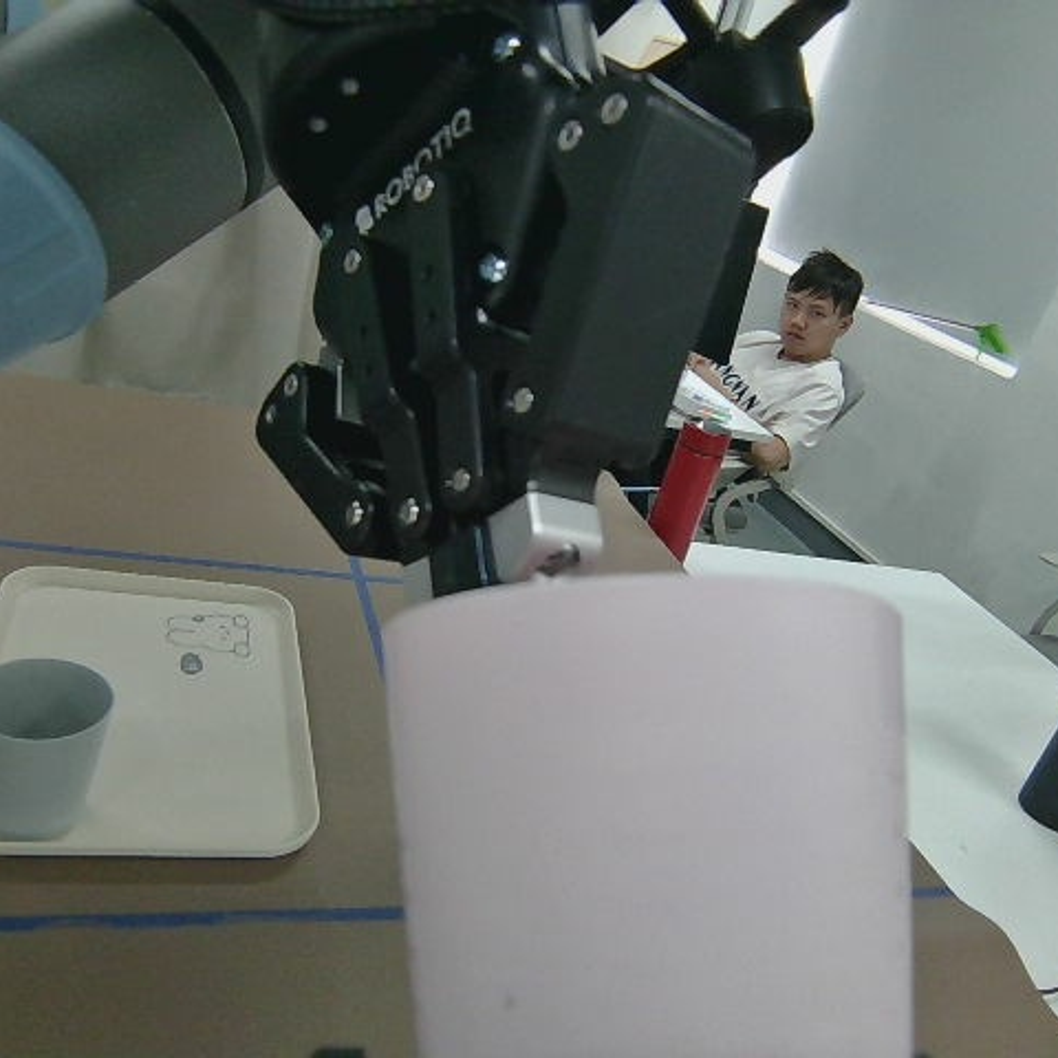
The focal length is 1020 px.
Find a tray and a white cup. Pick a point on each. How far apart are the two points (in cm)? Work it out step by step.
Tray: at (206, 772), depth ≈ 67.2 cm
White cup: at (34, 710), depth ≈ 59.6 cm
Gap in the image plane ≈ 9.4 cm
Depth gap = 67.2 - 59.6 = 7.6 cm
Total distance = sqrt(gap in the image plane^2 + depth gap^2) = sqrt(9.4^2 + 7.6^2) = 12.1 cm
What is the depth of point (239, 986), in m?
0.535
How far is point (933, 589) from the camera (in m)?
1.639
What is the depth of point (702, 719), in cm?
12.2
